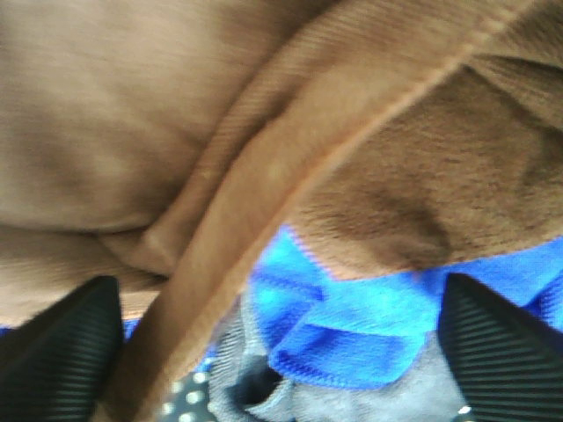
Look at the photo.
Judging by eye, the point at x=411, y=133 is 11.1 centimeters from the camera.
Judging by eye, the brown towel seen at x=265, y=115 is 10.6 centimeters from the camera.
Judging by eye, the blue cloth seen at x=352, y=326 is 15.3 centimeters from the camera.
Judging by eye, the point at x=480, y=389 is 8.6 centimeters from the camera.
Judging by eye, the grey cloth seen at x=256, y=387 is 18.4 centimeters from the camera.
Judging by eye, the point at x=51, y=297 is 13.6 centimeters from the camera.
